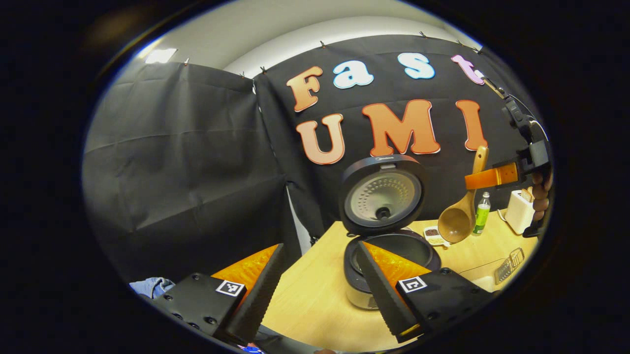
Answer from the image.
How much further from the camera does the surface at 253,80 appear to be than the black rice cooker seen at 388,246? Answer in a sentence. The camera's distance to the surface at 253,80 is greater than its distance to the black rice cooker seen at 388,246 by 62.4 cm.
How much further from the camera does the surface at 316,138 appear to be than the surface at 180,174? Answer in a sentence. The camera's distance to the surface at 316,138 is greater than its distance to the surface at 180,174 by 45.1 cm.
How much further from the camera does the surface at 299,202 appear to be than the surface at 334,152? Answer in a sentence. The camera's distance to the surface at 299,202 is greater than its distance to the surface at 334,152 by 31.8 cm.
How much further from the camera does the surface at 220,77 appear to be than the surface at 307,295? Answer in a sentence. The camera's distance to the surface at 220,77 is greater than its distance to the surface at 307,295 by 34.3 cm.
